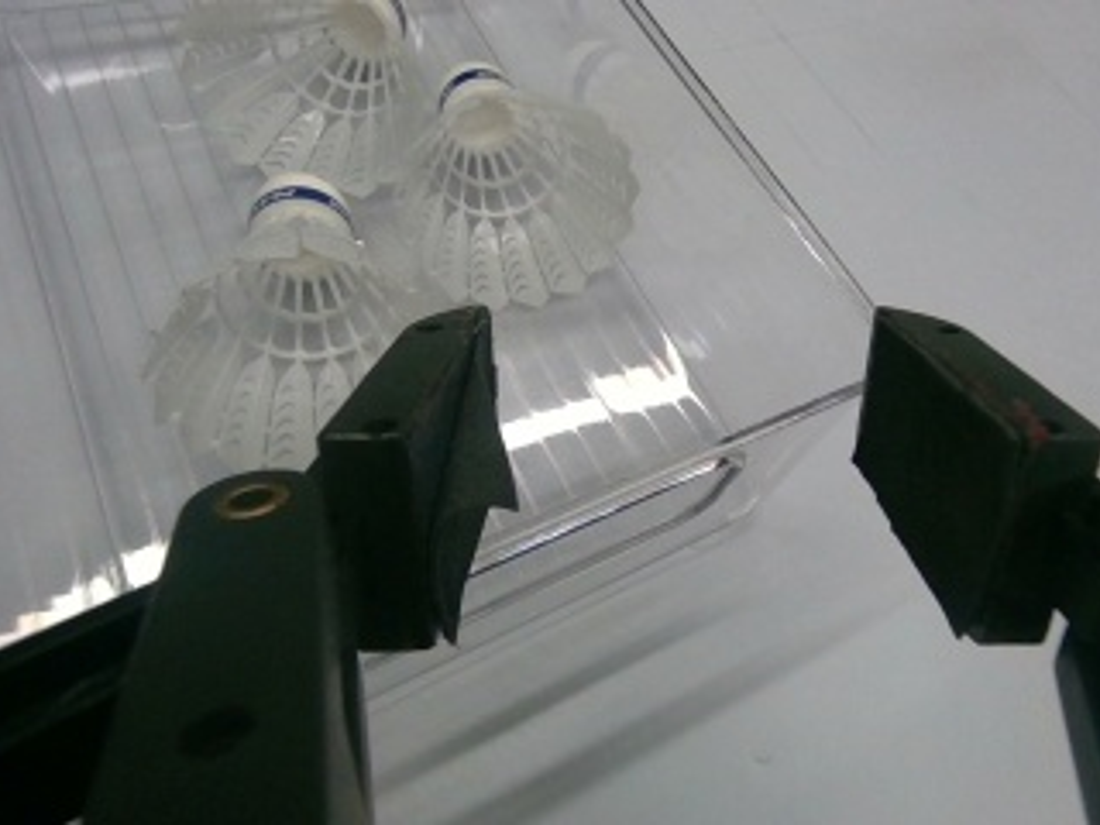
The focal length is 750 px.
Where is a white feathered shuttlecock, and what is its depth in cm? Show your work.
Pixel: (517, 183)
Endpoints: (415, 155), (614, 248)
Apparent size = sqrt((614 - 415)^2 + (248 - 155)^2) = 220 px
True size ≈ 6.3 cm
Depth = focal length * true size / apparent size = 750 * 6.3 / 220 = 21.5 cm
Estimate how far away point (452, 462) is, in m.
0.091
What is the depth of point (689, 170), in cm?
26.8
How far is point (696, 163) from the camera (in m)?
0.270
